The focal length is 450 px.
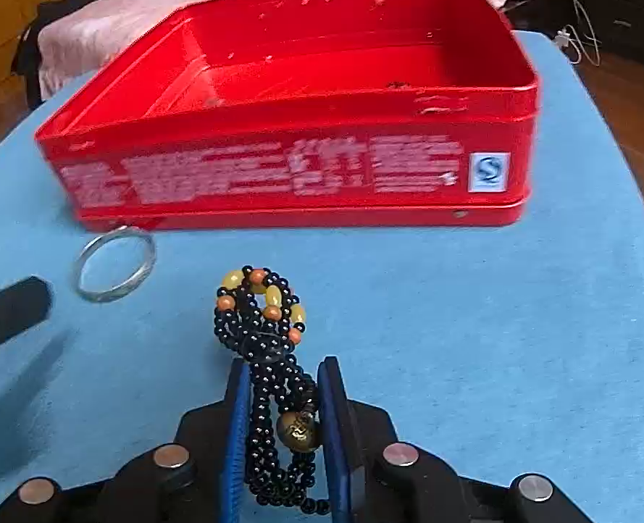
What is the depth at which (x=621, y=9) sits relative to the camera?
127.8cm

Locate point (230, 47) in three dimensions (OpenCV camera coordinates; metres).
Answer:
(-0.080, -0.194, 0.364)

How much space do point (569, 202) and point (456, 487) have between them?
0.18 m

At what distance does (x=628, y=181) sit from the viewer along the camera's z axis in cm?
20.1

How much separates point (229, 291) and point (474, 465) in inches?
3.78

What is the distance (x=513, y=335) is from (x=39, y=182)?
33.9 centimetres

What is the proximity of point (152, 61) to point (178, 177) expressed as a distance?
0.17 meters

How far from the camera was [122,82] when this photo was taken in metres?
0.27

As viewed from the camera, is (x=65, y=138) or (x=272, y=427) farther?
(x=65, y=138)

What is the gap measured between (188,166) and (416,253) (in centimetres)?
10.8

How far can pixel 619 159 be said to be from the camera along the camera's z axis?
215 mm

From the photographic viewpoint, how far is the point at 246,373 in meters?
0.11

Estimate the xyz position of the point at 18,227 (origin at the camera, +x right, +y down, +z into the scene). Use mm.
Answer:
(-212, -24, 259)

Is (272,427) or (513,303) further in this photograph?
(513,303)

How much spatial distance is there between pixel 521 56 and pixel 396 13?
20.1 cm

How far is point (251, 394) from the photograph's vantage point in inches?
4.34

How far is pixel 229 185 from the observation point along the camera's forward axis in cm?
19.6

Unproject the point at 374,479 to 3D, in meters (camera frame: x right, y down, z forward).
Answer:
(0.010, 0.040, 0.075)

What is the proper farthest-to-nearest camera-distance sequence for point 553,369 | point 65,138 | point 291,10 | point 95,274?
point 291,10 > point 95,274 > point 65,138 > point 553,369

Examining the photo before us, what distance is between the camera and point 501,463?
123 millimetres

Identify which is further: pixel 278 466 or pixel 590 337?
pixel 590 337

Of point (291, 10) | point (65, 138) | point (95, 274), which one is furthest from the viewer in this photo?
point (291, 10)

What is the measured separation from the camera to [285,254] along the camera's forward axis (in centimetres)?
20.0
